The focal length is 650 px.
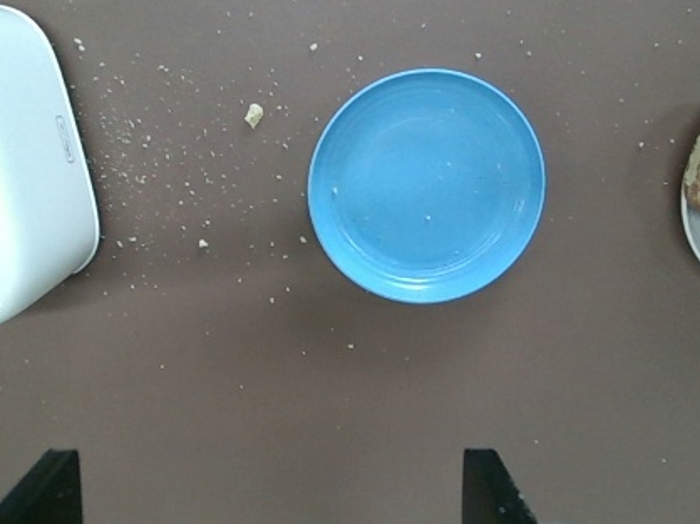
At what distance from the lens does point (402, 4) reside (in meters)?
0.521

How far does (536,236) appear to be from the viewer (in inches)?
22.98

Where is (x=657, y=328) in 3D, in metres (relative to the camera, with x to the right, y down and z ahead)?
(0.281, 0.061, 0.614)

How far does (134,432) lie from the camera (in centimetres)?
62.0

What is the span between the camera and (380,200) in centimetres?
56.1

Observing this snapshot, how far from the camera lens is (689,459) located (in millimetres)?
653

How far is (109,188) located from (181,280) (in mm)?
103

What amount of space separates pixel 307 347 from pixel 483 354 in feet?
0.533

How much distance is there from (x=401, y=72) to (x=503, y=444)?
1.196 feet

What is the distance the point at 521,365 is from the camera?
0.618m

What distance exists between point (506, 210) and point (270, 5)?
0.263m

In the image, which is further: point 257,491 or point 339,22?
point 257,491

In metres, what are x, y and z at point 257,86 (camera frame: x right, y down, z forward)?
(-0.078, -0.148, 0.534)

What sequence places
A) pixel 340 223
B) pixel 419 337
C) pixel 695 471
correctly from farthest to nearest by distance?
1. pixel 695 471
2. pixel 419 337
3. pixel 340 223

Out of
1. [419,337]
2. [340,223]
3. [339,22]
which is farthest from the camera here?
[419,337]

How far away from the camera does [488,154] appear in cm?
55.2

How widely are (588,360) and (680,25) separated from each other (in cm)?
30.3

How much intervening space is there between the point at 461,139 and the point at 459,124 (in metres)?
0.013

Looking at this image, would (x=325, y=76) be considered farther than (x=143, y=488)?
No

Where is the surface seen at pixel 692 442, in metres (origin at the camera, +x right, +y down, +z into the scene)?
(0.327, 0.172, 0.648)

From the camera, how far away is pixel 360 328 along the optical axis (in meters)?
0.600

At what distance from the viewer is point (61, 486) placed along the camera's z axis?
13.8 cm

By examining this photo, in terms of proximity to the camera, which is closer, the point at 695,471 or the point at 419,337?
the point at 419,337
